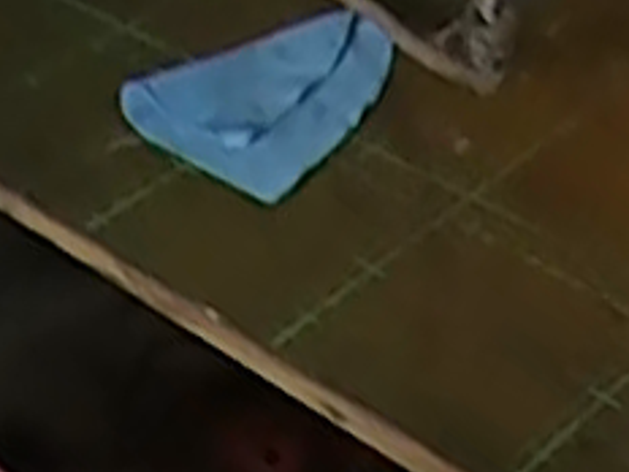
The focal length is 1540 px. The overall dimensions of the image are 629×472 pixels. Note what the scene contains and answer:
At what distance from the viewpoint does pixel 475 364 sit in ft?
1.584

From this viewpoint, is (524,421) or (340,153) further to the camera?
(340,153)

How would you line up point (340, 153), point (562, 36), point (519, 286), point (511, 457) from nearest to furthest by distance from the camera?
point (511, 457)
point (519, 286)
point (340, 153)
point (562, 36)

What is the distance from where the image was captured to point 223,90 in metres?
0.622

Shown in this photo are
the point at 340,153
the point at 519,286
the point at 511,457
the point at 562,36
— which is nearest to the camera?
the point at 511,457

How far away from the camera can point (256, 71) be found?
2.075 ft

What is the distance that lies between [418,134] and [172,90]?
0.102 metres

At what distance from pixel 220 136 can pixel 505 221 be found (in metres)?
0.124

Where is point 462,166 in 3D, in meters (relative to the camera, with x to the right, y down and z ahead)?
(0.055, -0.026, 0.571)

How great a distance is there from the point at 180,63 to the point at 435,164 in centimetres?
12.3

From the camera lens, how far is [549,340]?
487 mm

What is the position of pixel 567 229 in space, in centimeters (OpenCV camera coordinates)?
(8.8, -0.2, 53.3)

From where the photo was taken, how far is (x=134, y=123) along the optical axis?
620 mm

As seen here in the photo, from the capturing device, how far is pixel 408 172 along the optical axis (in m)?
0.571

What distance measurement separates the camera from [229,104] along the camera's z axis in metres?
0.616

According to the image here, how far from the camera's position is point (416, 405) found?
47.5 cm

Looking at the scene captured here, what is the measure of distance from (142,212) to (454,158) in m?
0.117

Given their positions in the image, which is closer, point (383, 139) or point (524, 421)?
point (524, 421)

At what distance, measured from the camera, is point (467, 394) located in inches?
18.64

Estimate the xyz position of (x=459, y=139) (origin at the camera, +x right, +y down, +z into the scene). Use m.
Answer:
(0.055, -0.036, 0.581)

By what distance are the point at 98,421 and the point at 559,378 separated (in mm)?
784

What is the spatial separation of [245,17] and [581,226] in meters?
0.212

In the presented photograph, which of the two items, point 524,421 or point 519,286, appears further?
point 519,286
